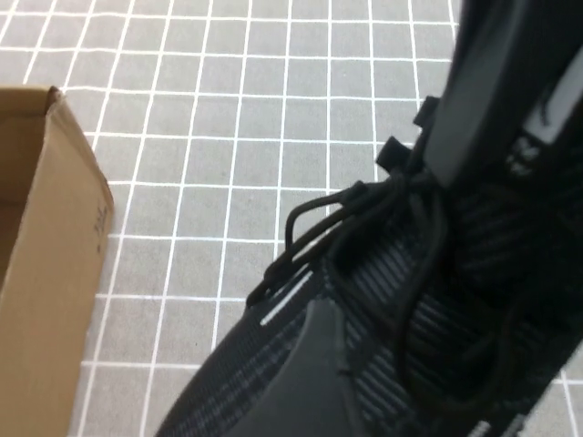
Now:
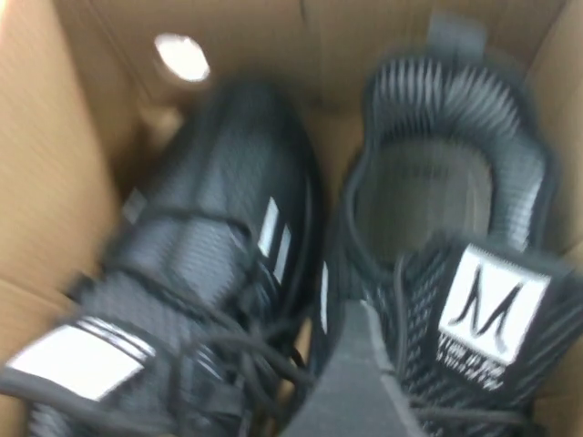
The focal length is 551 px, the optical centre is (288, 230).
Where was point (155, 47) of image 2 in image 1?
out of view
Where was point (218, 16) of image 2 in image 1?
out of view
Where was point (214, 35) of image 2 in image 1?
out of view
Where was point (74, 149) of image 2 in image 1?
out of view
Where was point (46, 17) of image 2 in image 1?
out of view
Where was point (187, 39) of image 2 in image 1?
out of view
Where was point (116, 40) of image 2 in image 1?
out of view
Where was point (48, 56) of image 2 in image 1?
out of view
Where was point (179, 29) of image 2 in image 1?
out of view
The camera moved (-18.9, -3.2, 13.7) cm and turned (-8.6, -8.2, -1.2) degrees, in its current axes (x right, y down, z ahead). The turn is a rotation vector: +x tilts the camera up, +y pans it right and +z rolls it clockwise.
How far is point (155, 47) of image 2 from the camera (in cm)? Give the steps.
Match in image 1: out of view, so can't triangulate
Depth by eye: about 28.2 cm
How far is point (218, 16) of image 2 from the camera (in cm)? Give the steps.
Match in image 1: out of view, so can't triangulate
Depth by eye: about 25.6 cm
